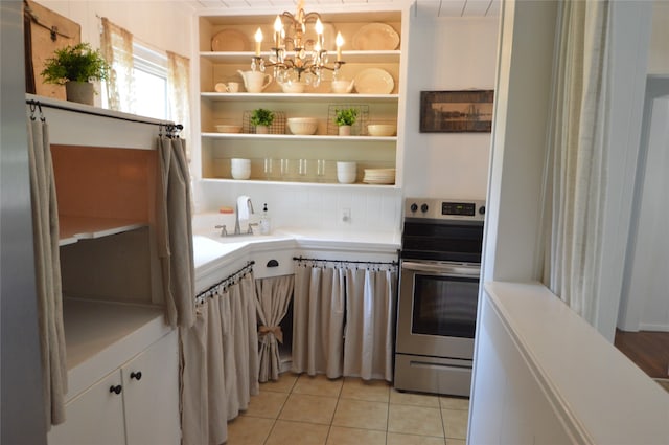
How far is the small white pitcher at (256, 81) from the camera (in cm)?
320.5
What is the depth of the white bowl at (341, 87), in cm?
312.5
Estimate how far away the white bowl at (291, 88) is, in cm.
316.2
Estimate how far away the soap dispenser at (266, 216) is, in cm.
313.5
